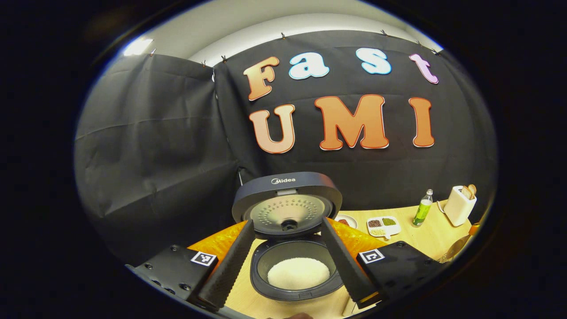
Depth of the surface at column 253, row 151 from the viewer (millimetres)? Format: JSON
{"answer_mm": 1020}
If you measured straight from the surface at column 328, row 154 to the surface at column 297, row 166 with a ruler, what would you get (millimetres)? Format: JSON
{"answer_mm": 208}
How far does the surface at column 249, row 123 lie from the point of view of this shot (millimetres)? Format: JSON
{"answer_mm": 955}
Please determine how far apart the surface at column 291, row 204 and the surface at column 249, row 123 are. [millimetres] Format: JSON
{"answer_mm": 832}
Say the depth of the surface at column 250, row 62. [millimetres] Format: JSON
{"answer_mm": 789}
